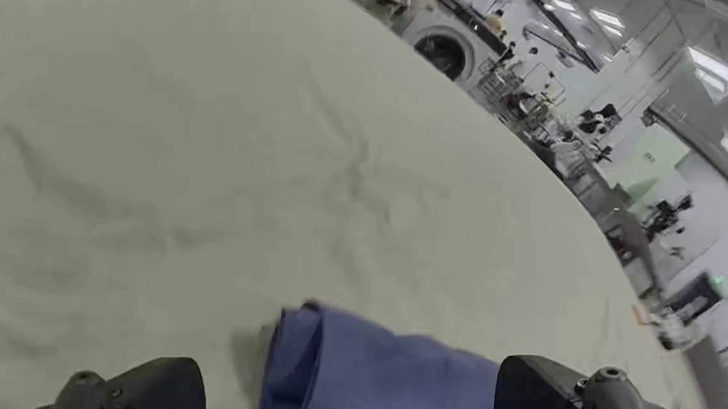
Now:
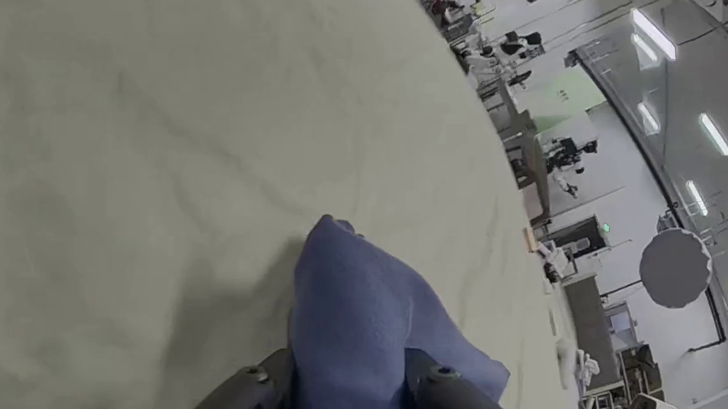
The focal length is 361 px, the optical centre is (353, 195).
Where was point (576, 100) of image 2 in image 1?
[662, 159]
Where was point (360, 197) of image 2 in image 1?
[533, 316]
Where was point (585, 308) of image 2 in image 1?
[707, 368]
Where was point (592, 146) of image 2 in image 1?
[688, 201]
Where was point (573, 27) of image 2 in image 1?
[641, 85]
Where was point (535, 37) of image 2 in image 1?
[609, 108]
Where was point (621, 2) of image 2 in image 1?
[676, 44]
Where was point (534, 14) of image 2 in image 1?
[602, 84]
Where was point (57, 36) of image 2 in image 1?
[421, 271]
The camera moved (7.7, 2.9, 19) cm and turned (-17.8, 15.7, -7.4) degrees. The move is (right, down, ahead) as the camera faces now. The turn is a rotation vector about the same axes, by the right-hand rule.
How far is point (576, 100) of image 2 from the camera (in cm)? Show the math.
Same point in image 1: (662, 159)
Lens distortion: too large to triangulate
Depth by eye ≈ 494.5 cm
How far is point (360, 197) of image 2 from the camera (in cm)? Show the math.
Same point in image 1: (533, 316)
Lens distortion: too large to triangulate
Depth by eye ≈ 23.2 cm
